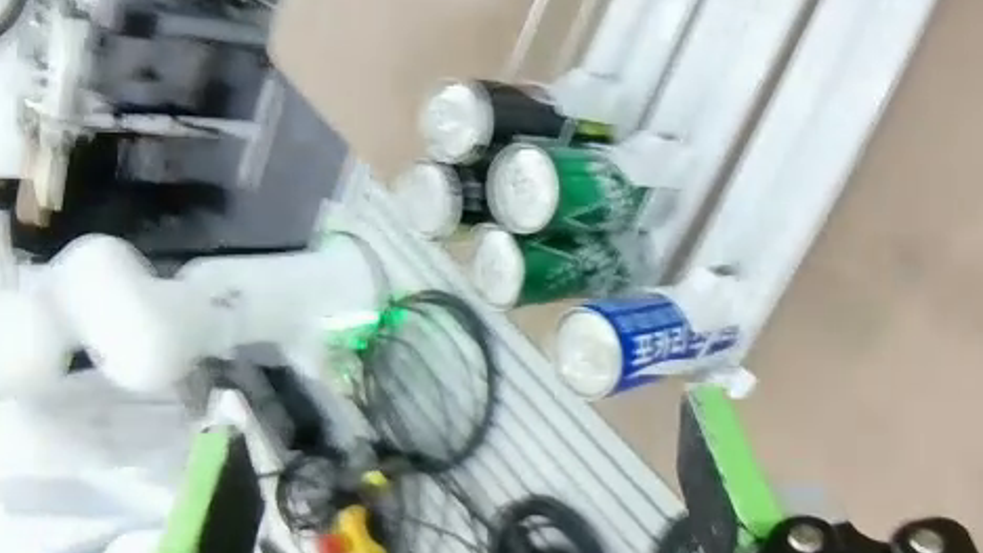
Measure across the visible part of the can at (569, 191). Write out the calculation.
Actual size ≈ 5.0 cm
Opposite edges: (569, 148), (569, 232)
Size in the image = 232 − 148 = 84 px
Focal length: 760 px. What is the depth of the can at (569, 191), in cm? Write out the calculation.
Distance = focal length × actual size / size in the image = 760 × 5.0 / 84 = 45.2 cm
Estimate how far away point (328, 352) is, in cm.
101.1
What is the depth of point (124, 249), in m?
0.848
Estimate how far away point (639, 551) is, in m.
0.732
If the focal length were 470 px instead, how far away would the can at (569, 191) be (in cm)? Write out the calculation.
Distance = focal length × actual size / size in the image = 470 × 5.0 / 84 = 28.0 cm
